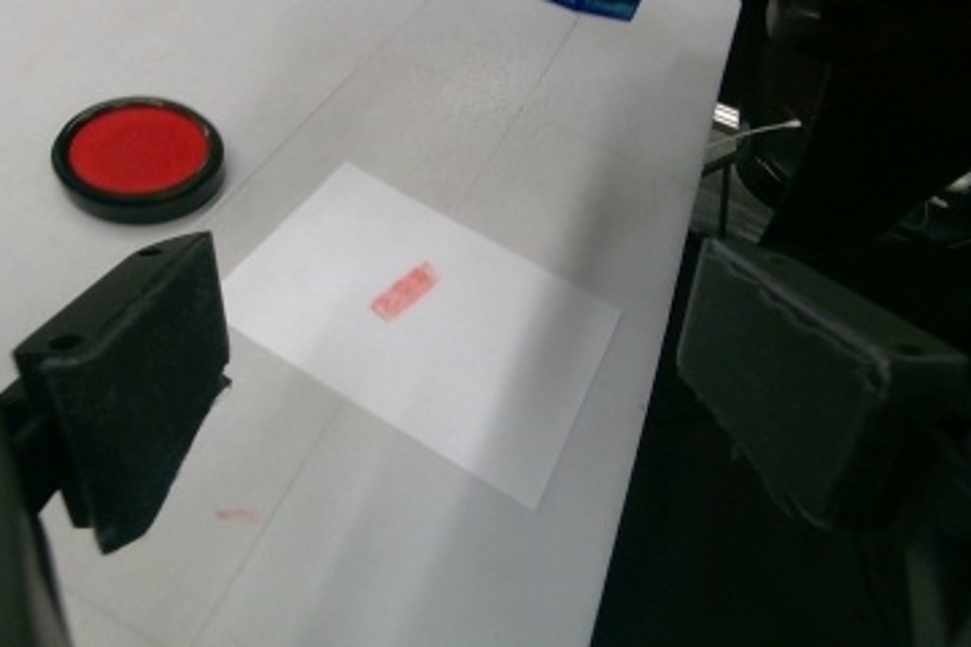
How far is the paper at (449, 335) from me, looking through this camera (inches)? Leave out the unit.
9.4
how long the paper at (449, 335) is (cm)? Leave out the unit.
14.6
